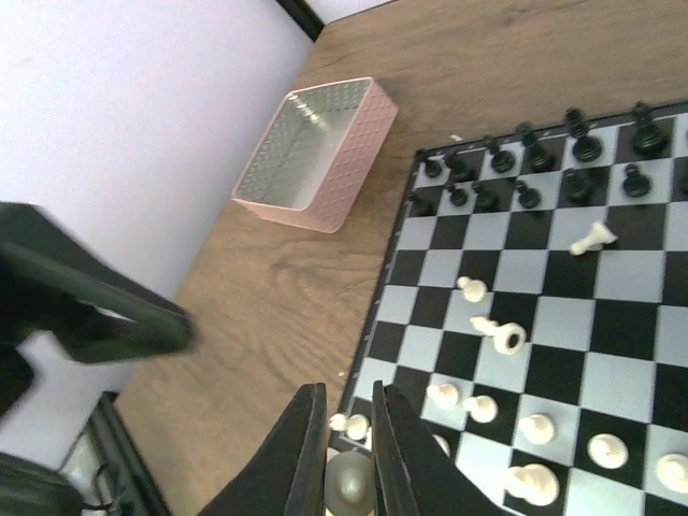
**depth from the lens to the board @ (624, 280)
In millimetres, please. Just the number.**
243

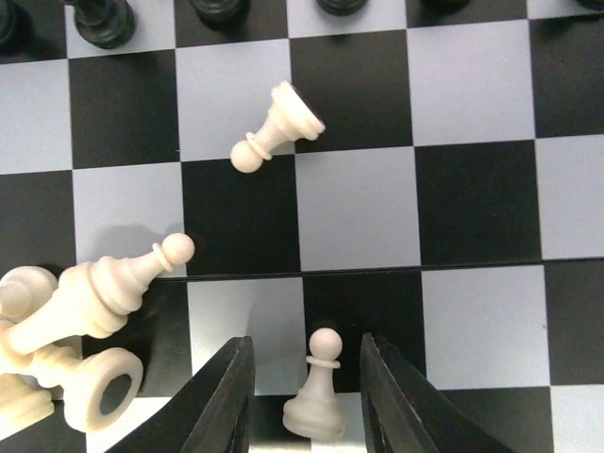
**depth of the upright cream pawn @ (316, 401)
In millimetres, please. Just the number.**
88

